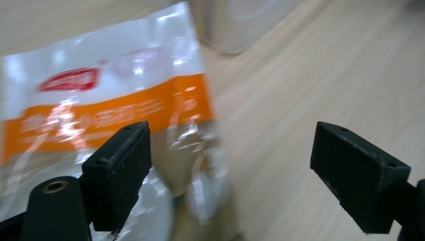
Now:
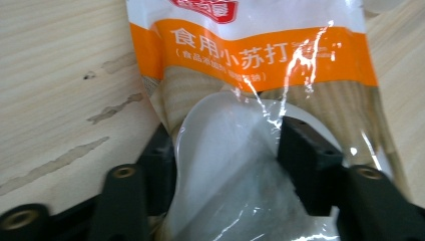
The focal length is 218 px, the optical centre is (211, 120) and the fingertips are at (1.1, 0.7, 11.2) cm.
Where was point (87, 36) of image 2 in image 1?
out of view
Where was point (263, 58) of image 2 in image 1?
[113, 119]
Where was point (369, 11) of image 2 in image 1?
[231, 53]
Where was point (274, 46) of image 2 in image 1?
[124, 108]
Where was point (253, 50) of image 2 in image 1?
[106, 112]
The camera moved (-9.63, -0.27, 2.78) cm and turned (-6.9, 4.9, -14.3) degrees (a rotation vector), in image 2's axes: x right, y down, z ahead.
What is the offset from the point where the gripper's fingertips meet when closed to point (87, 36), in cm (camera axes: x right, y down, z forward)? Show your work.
In image 1: out of view, so can't triangulate
Depth by eye ≈ 12.4 cm
Right of the camera = (x - centre x) · depth / focal length = (87 - 211) · 12.4 / 218 = -7.1 cm
Down from the camera = (y - centre y) · depth / focal length = (36 - 120) · 12.4 / 218 = -4.8 cm
Offset = (right, down, depth) - fingertips = (-7.1, -4.8, 12.4) - (1.1, 0.7, 11.2) = (-8.2, -5.5, 1.2) cm
Is that point where the fingertips would close? no
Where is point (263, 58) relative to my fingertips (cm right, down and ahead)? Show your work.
In image 1: (113, 119)
Lens distortion: small
Corrected for the turn = (113, 119) rotated by (6.9, -4.9, 14.3) degrees = (95, 64)
Parallax in x = 95 - 263 = -168 px
Pixels from centre = 95 - 211 = -116 px
Depth = (focal length · move right - pixels from centre · move ahead) / parallax = (218 · (-9.63) - (-116) · 2.78) / (-168) = (-2099.34 - (-322.48)) / (-168) = -1776.86 / (-168) = 10.6 cm
Right of the camera = (x - centre x) · depth / focal length = (263 - 211) · 10.6 / 218 = 2.5 cm
Down from the camera = (y - centre y) · depth / focal length = (58 - 120) · 10.6 / 218 = -3.0 cm
Offset = (right, down, depth) - fingertips = (2.5, -3.0, 10.6) - (1.1, 0.7, 11.2) = (1.4, -3.7, -0.6) cm
Is that point where the fingertips would close? no
